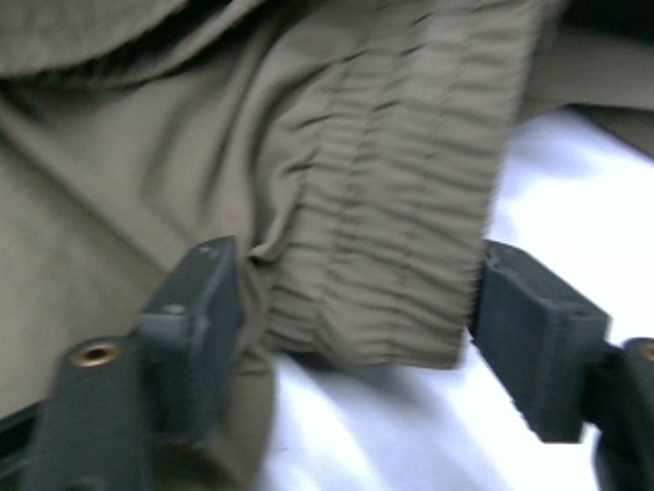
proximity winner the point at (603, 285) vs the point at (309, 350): the point at (309, 350)
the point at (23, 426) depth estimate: 6 centimeters
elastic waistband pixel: (395, 215)
